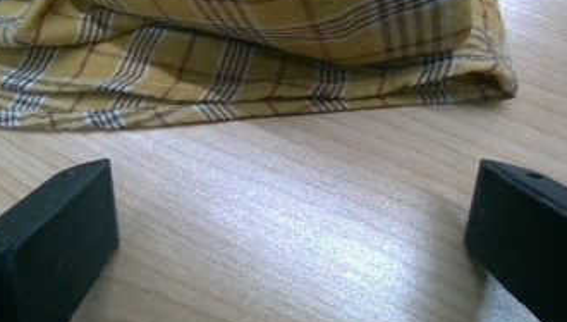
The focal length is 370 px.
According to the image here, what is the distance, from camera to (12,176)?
0.109 metres

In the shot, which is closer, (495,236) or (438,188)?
(495,236)

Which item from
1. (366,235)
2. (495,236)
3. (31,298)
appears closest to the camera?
(31,298)

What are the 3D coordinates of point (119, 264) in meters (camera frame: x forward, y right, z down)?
(0.099, -0.045, 0.028)

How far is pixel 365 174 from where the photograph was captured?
0.368ft

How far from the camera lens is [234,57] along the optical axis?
0.122m

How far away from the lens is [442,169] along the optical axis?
0.114m

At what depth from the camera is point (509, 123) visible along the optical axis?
0.121 metres

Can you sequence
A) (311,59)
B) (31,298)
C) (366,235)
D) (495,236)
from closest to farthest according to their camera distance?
(31,298) → (495,236) → (366,235) → (311,59)

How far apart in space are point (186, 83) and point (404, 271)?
0.086 m

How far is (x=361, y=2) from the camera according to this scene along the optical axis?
100mm

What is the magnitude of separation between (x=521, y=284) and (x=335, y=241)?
4.2cm

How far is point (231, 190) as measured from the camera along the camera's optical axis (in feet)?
0.356

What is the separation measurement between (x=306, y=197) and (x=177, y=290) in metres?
0.043

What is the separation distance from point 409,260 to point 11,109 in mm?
130

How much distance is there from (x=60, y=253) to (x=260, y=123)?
69mm

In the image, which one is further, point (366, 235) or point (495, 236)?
point (366, 235)

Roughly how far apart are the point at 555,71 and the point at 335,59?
75 millimetres

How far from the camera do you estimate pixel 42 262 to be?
0.060 meters

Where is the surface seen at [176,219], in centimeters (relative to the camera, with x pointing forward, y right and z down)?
(10.5, -3.1, 1.7)

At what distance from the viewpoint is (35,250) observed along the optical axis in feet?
0.192

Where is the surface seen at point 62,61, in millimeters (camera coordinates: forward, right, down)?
(120, -75, -34)
